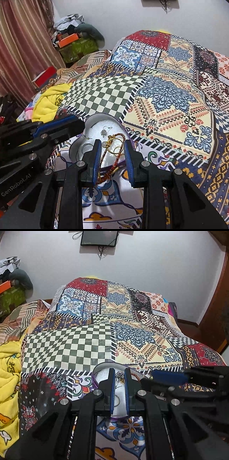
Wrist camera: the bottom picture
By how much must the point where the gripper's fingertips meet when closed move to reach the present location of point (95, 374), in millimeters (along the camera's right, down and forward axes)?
(-40, 15, 46)

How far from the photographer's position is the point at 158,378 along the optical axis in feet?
0.48

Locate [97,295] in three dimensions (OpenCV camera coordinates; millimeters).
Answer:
(-99, -275, 551)

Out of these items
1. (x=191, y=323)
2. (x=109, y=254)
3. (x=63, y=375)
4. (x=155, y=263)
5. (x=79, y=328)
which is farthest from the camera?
(x=191, y=323)

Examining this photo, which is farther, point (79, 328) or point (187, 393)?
point (79, 328)

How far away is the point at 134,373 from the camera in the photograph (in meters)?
0.19

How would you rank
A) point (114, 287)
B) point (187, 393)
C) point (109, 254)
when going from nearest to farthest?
point (187, 393), point (114, 287), point (109, 254)

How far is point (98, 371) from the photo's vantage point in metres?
0.18

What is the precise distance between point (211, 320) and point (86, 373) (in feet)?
7.11

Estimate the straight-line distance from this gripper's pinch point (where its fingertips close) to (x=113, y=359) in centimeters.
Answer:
9.7

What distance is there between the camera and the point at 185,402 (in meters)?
0.07

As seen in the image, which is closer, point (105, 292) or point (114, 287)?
point (105, 292)

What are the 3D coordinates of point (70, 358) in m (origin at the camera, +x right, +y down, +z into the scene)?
(-0.087, 0.025, 0.203)

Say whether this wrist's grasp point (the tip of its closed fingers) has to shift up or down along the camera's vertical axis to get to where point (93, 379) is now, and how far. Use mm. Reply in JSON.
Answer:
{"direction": "down", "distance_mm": 21}

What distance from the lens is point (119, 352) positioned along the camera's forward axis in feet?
0.77

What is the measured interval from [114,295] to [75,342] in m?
0.49

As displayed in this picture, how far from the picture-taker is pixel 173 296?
1395 mm

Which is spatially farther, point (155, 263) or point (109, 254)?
point (155, 263)

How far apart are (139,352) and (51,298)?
5.012ft

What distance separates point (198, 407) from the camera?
62mm

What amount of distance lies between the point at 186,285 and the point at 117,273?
1.09 metres

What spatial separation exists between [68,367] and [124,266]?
135.7 cm

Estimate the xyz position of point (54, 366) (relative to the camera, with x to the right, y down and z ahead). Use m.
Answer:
(-0.116, 0.041, 0.184)

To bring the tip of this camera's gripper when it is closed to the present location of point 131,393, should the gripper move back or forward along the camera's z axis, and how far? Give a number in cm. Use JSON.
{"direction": "back", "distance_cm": 5.0}

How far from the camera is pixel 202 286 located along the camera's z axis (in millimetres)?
1199

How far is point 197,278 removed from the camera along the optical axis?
3.636 feet

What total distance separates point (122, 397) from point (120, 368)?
56 millimetres
